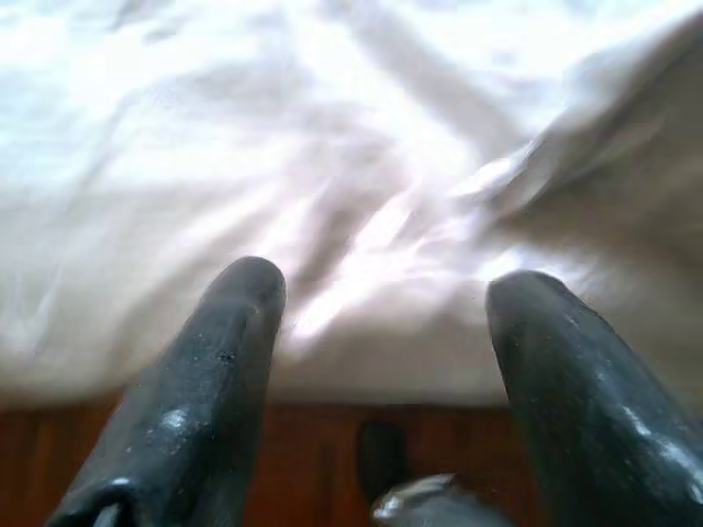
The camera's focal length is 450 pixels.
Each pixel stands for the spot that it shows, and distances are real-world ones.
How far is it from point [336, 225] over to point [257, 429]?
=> 189 millimetres
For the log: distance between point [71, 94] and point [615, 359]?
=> 328 millimetres
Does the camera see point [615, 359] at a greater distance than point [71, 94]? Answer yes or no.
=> no
